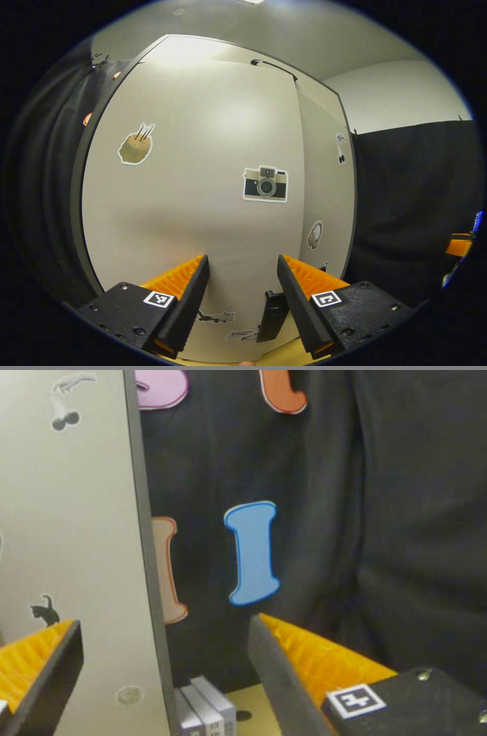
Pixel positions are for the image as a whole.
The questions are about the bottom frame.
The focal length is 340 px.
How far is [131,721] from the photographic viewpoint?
459mm

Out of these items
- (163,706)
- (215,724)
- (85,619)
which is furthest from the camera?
(215,724)

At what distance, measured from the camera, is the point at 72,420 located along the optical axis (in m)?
0.344

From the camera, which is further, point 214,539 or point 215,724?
point 214,539

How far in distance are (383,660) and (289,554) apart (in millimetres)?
532

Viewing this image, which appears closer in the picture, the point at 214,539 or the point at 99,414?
the point at 99,414

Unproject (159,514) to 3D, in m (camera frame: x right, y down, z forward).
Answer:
(-0.197, -0.099, 0.751)

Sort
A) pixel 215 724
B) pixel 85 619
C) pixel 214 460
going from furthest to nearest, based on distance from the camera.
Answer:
1. pixel 214 460
2. pixel 215 724
3. pixel 85 619

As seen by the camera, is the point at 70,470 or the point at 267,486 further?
the point at 267,486

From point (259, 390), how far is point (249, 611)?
69.2cm

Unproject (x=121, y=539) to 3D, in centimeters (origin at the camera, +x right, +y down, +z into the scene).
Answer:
(-15.4, -1.7, 40.3)

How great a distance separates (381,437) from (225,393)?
0.514m

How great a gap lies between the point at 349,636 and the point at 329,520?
0.473 metres

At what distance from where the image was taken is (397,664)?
36.96 inches

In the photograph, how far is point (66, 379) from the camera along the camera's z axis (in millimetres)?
328

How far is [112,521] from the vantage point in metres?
0.393

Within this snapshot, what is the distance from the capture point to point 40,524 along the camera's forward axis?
0.350 meters

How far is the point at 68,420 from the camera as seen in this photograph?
13.46 inches

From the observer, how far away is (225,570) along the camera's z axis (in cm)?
87.4

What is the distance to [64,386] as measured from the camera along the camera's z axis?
32.9 centimetres

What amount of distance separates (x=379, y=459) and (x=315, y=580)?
1.506 ft

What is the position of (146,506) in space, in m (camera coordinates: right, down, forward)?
(-0.125, -0.067, 0.411)

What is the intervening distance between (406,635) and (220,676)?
57.2 centimetres
